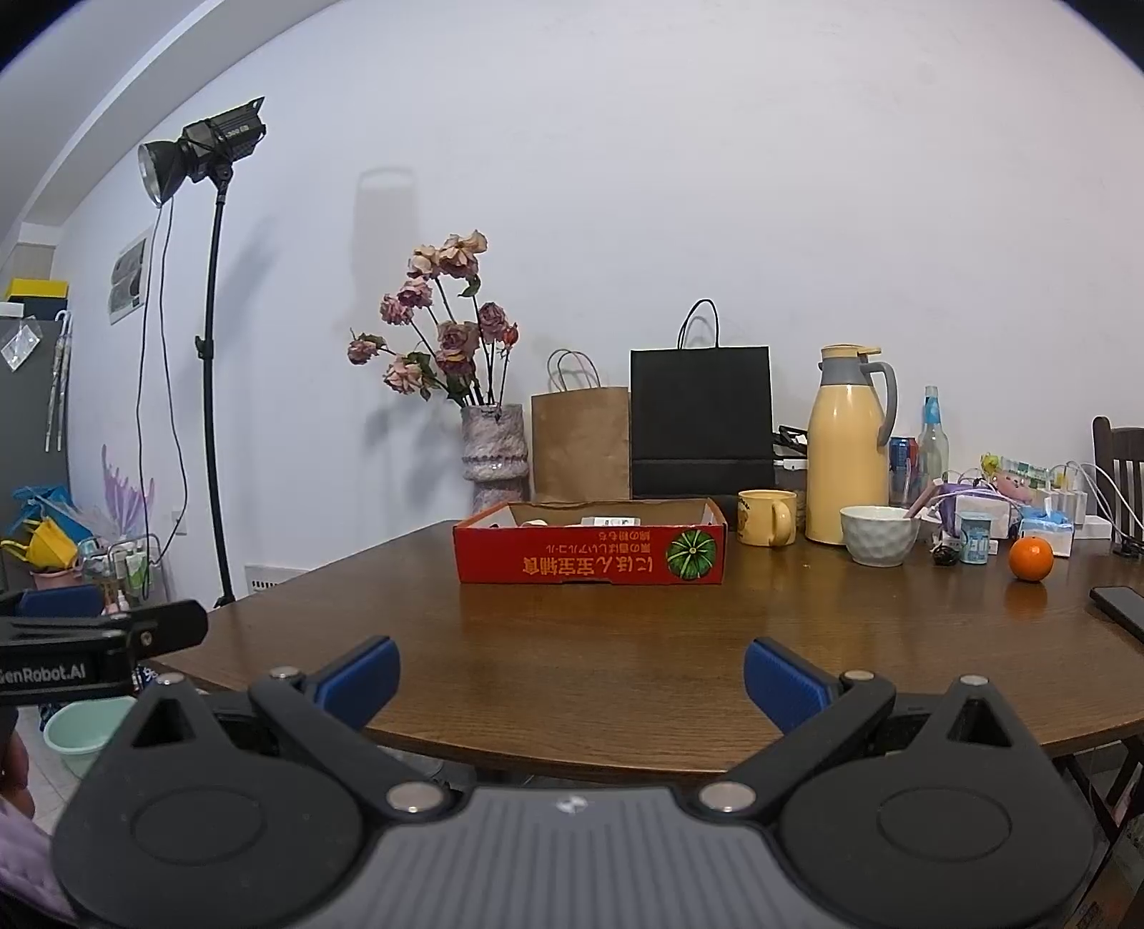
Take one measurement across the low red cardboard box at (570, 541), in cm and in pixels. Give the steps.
Real size: about 32.9 cm
Opposite edges: (452, 541), (726, 541)
Apparent size = 726 - 452 = 274 px
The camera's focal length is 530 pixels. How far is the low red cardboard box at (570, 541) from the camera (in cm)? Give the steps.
Depth = focal length * real size / apparent size = 530 * 32.9 / 274 = 63.6 cm
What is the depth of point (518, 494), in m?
1.063
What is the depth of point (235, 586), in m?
1.448
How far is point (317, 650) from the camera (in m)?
0.446
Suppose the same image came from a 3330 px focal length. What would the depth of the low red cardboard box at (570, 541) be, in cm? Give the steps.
Depth = focal length * real size / apparent size = 3330 * 32.9 / 274 = 399.8 cm
